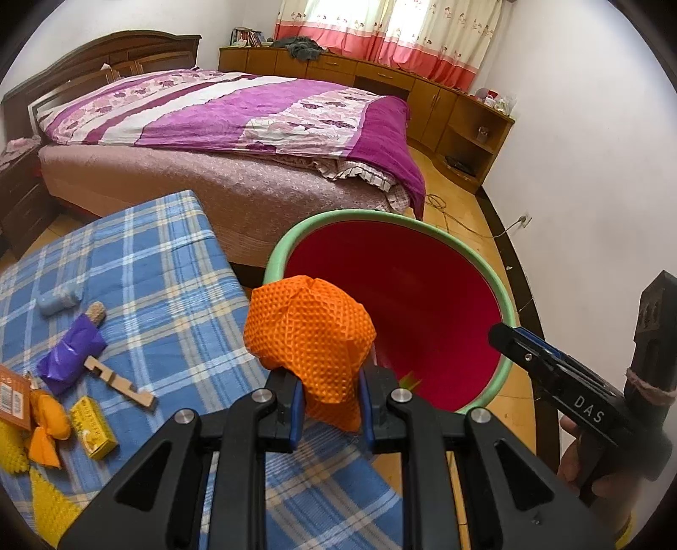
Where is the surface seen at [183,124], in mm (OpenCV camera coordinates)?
(-464, -474, 586)

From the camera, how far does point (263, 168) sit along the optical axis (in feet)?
1.869

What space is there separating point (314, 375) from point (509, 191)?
1954mm

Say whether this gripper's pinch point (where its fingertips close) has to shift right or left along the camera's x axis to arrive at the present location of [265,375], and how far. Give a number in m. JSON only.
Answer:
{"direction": "left", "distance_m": 0.052}

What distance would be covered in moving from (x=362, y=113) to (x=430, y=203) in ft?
2.897

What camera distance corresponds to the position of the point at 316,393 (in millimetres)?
91

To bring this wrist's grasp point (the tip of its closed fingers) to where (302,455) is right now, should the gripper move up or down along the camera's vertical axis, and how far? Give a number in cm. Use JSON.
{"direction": "down", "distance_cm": 8.4}

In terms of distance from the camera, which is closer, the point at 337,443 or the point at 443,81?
the point at 337,443

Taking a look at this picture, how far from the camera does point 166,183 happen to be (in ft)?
1.864

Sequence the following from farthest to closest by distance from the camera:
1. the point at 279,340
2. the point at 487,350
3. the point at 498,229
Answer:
1. the point at 498,229
2. the point at 487,350
3. the point at 279,340

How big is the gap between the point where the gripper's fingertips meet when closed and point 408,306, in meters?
0.251

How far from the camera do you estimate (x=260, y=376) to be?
0.177 meters

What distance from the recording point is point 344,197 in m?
0.557

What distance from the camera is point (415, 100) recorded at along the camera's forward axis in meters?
2.094

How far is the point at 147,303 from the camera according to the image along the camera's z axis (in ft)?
0.621

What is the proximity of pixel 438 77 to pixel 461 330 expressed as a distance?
3.104 metres

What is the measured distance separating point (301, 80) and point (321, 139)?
1494 millimetres

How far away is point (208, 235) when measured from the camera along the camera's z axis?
0.261 metres

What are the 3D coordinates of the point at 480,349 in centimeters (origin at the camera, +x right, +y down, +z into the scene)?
(15.5, 7.5, 24.0)

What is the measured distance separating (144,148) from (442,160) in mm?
2298

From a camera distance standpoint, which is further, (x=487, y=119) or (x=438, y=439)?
(x=487, y=119)

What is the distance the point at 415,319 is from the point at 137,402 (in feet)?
1.136

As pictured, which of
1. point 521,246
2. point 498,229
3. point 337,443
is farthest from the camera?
point 498,229

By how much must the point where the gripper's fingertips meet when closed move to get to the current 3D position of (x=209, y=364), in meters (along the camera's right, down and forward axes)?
(-0.095, 0.030, 0.042)

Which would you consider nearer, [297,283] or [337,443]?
[297,283]

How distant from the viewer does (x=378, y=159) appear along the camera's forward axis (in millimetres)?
535

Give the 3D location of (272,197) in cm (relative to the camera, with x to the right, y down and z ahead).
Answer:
(-14.5, -18.7, 56.2)
